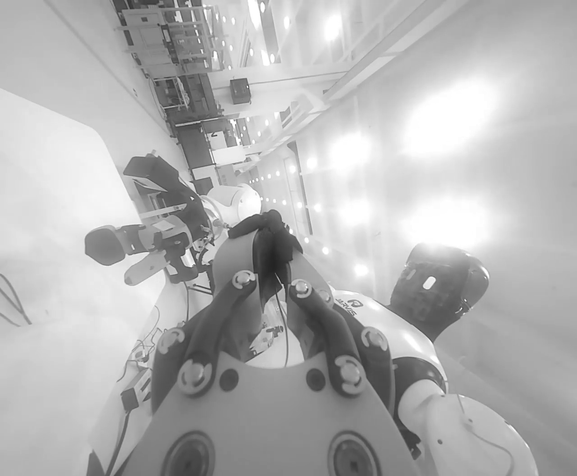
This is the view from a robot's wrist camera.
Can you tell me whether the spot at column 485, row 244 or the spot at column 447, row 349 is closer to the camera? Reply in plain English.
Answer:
Between the spot at column 485, row 244 and the spot at column 447, row 349, the lens is nearest to the spot at column 485, row 244.
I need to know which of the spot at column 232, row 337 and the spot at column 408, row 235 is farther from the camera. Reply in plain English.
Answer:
In this photo, of the spot at column 232, row 337 and the spot at column 408, row 235, the more distant one is the spot at column 408, row 235.
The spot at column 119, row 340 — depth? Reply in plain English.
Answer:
The spot at column 119, row 340 lies at roughly 1.4 feet from the camera.
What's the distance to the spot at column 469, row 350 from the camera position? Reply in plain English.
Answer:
The z-distance from the camera to the spot at column 469, row 350 is 9.5 feet.
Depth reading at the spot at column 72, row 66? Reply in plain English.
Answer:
From the viewpoint of this photo, the spot at column 72, row 66 is 5.8 feet away.
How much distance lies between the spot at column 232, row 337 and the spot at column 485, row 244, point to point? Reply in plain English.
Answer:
A straight line from the spot at column 232, row 337 to the spot at column 485, row 244 would be 9.6 feet long.
